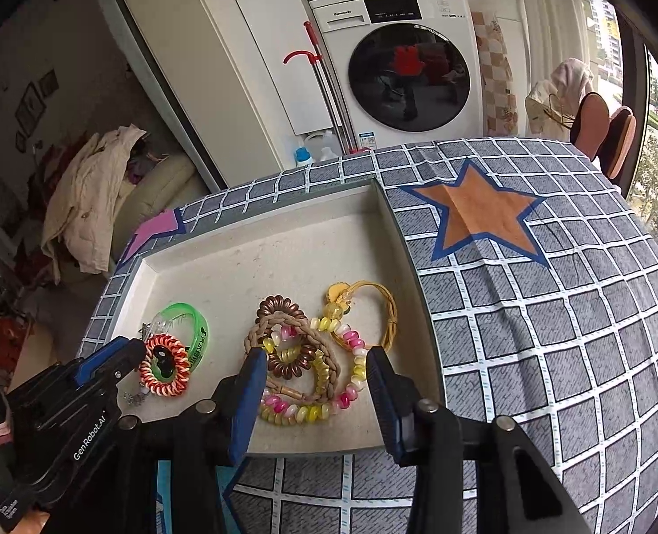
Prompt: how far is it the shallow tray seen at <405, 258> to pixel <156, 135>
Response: 1259 mm

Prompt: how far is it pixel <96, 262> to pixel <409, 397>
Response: 1112 mm

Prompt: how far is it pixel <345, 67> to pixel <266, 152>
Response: 473 mm

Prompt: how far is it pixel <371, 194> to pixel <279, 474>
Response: 237 mm

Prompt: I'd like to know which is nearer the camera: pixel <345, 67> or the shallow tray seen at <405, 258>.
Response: the shallow tray seen at <405, 258>

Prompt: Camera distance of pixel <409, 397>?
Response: 80 mm

